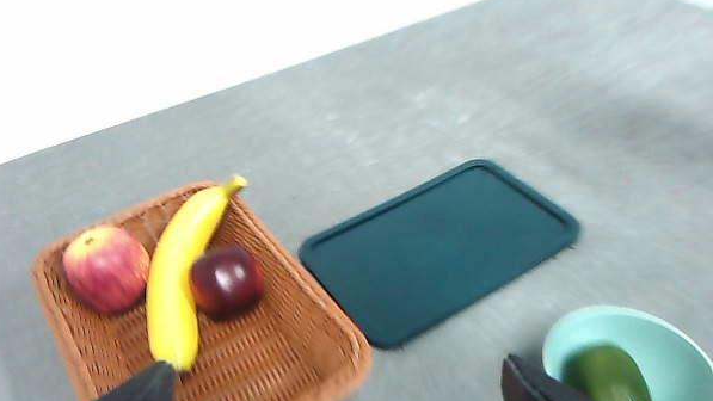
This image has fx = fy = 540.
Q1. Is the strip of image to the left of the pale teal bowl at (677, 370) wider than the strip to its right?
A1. yes

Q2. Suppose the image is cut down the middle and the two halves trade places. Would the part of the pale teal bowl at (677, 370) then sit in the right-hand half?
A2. no

